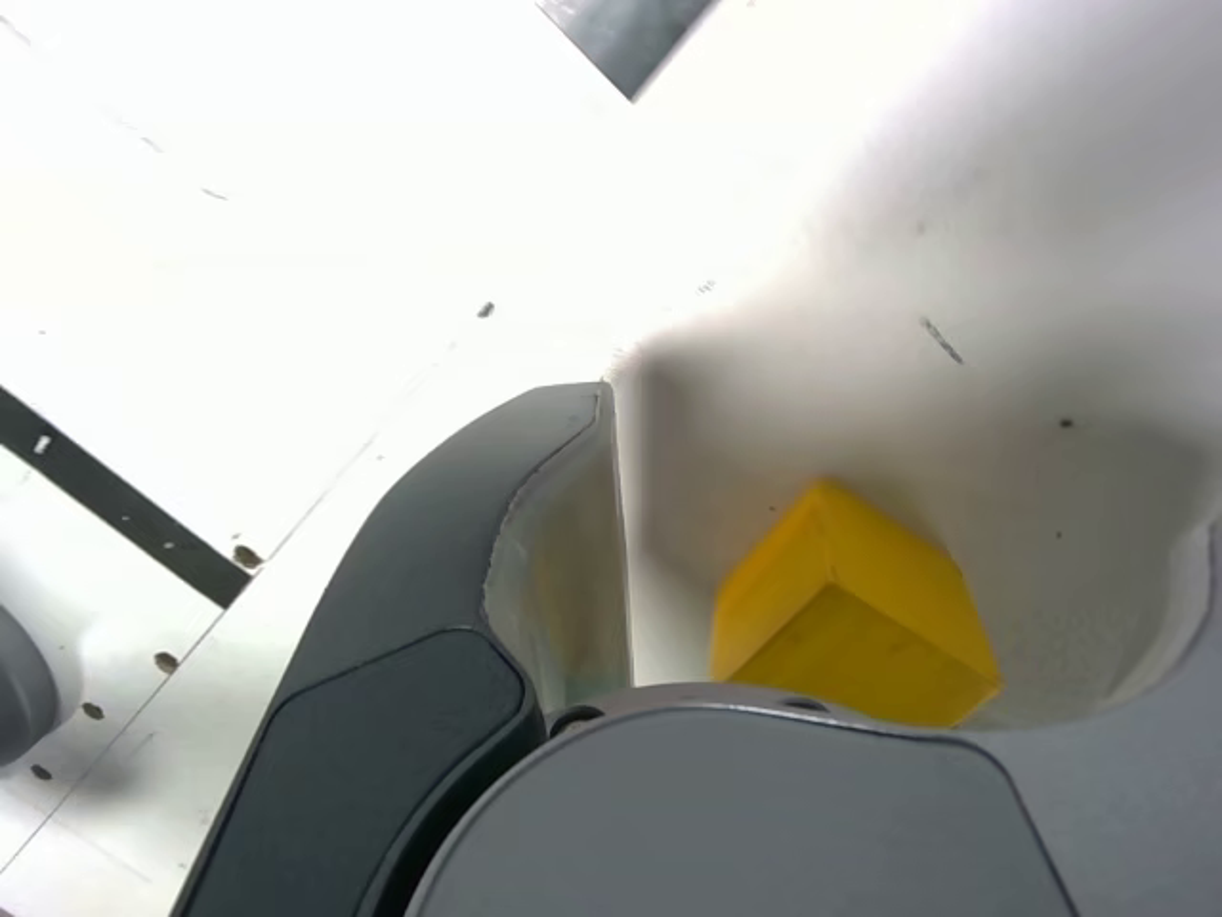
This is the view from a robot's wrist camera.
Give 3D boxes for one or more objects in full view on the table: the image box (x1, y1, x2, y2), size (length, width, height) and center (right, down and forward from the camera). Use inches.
- yellow cube: [710, 481, 1002, 726]; [2.1, 1.2, 1.7]; [1.9, 1.0, 6.1] in

